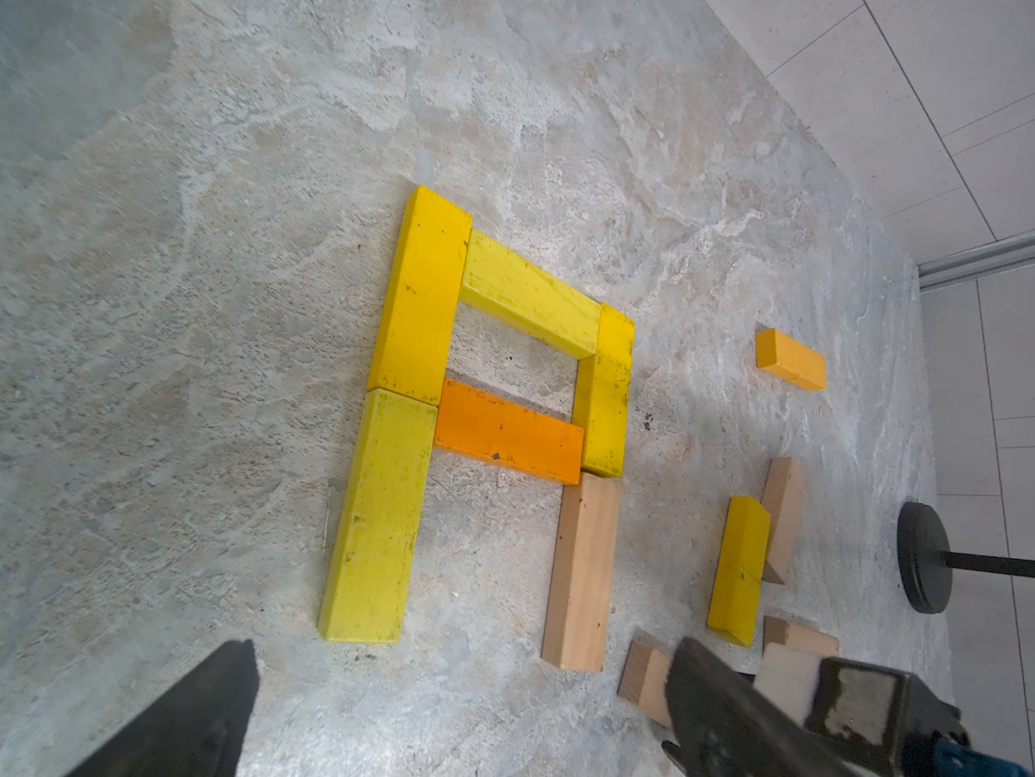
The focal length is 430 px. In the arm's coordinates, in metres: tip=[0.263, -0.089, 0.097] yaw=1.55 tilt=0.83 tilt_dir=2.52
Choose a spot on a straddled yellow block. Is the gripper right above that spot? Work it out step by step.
Straddled yellow block: pixel (372, 554)
Going straight down, the gripper lands at: (356, 592)
Gap right in the picture ≈ 0.005 m
Gap up in the picture ≈ 0.012 m
Picture right, in the arm's axes = (cos(yaw), sin(yaw)) = (cos(1.55), sin(1.55)) = (0.021, 1.000)
Picture up, in the arm's axes = (-sin(yaw), cos(yaw)) = (-1.000, 0.021)
Move = gap right × picture right + gap up × picture up = 0.005 × (0.021, 1.000) + 0.012 × (-1.000, 0.021) = (-0.012, 0.005) m
Goal = tip + move = (0.263, -0.089) + (-0.012, 0.005) = (0.251, -0.084) m
Distance to move = √((-0.012)² + 0.005²) = 0.013 m
Lined up (within 0.02 m)? 0.013 < 0.02, so yes
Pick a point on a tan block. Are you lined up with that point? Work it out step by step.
Tan block: pixel (783, 500)
Going straight down, the gripper lands at: (356, 592)
Gap right in the picture ≈ 0.318 m
Gap up in the picture ≈ 0.028 m
Picture right, in the arm's axes = (cos(yaw), sin(yaw)) = (cos(1.55), sin(1.55)) = (0.021, 1.000)
Picture up, in the arm's axes = (-sin(yaw), cos(yaw)) = (-1.000, 0.021)
Move = gap right × picture right + gap up × picture up = 0.318 × (0.021, 1.000) + 0.028 × (-1.000, 0.021) = (-0.021, 0.319) m
Goal = tip + move = (0.263, -0.089) + (-0.021, 0.319) = (0.242, 0.230) m
Distance to move = √((-0.021)² + 0.319²) = 0.320 m
Lined up (within 0.02 m)? 0.320 ≥ 0.02, so no
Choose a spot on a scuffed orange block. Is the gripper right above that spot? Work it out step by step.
Scuffed orange block: pixel (783, 357)
Going straight down, the gripper lands at: (356, 592)
Gap right in the picture ≈ 0.337 m
Gap up in the picture ≈ 0.131 m
Picture right, in the arm's axes = (cos(yaw), sin(yaw)) = (cos(1.55), sin(1.55)) = (0.021, 1.000)
Picture up, in the arm's axes = (-sin(yaw), cos(yaw)) = (-1.000, 0.021)
Move = gap right × picture right + gap up × picture up = 0.337 × (0.021, 1.000) + 0.131 × (-1.000, 0.021) = (-0.124, 0.340) m
Goal = tip + move = (0.263, -0.089) + (-0.124, 0.340) = (0.139, 0.251) m
Distance to move = √((-0.124)² + 0.340²) = 0.362 m
Lined up (within 0.02 m)? 0.362 ≥ 0.02, so no
